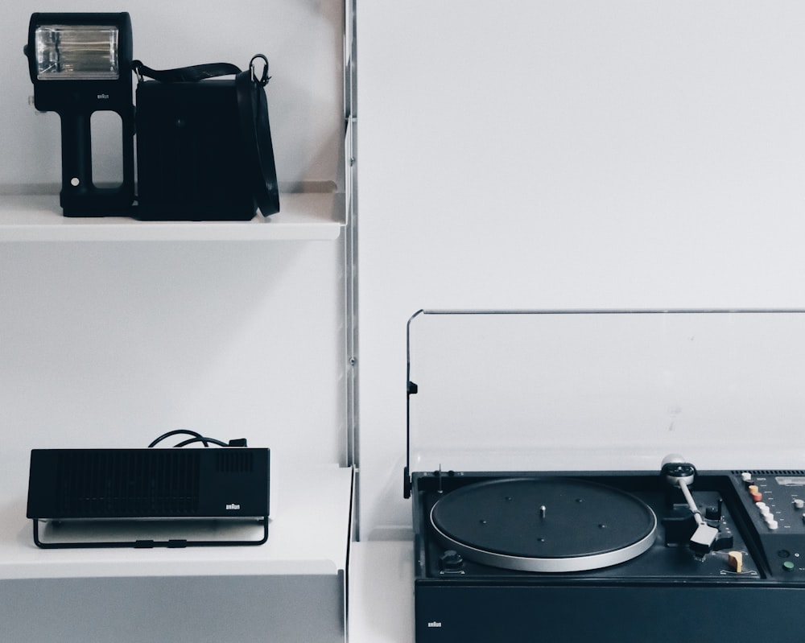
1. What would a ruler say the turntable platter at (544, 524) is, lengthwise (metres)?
0.286 m.
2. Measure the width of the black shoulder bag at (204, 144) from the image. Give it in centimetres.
16.4 cm.
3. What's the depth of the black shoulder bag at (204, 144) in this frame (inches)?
69.5 in.
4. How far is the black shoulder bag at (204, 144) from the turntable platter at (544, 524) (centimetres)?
64.0 cm.
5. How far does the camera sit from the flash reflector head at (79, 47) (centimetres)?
176.2 cm.
